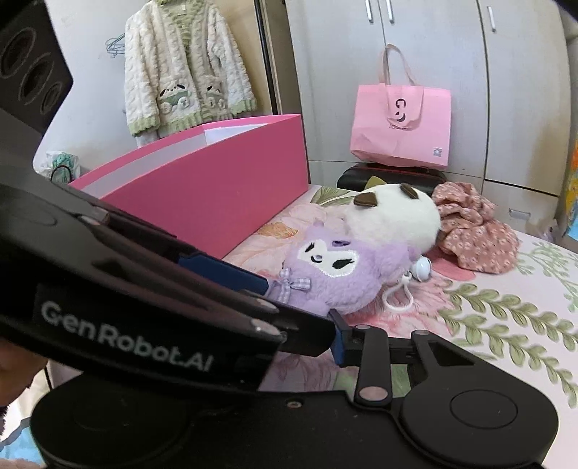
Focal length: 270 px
- Measure the straight-line distance from the pink bag located at [401, 122] to point [281, 112].
- 0.612m
- Give the depth of the pink bag located at [401, 122] relative to the camera.
- 0.705m
- What's the spatial distance between point [330, 74] and point [449, 141]?
- 0.492m
- depth from camera for point [281, 112]
- 1.110m
